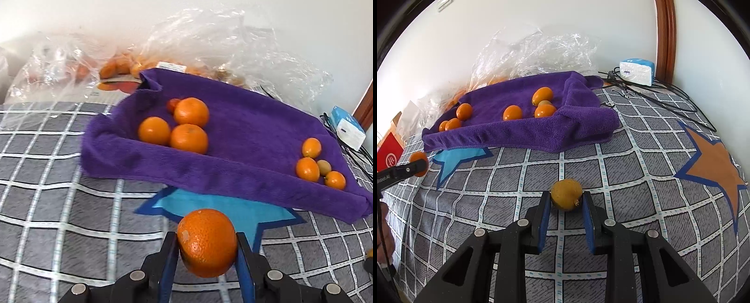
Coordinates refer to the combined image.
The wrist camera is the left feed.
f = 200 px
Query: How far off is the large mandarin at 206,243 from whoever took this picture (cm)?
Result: It's about 8.9 centimeters away.
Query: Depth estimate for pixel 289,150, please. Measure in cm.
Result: It's about 27.1 centimeters away.
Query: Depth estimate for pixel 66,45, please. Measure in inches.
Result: That's 10.8 inches.
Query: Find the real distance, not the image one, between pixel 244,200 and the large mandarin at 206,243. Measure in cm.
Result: It comes to 11.0 centimeters.
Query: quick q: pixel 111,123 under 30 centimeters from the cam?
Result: yes
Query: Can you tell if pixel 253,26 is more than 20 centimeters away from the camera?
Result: yes
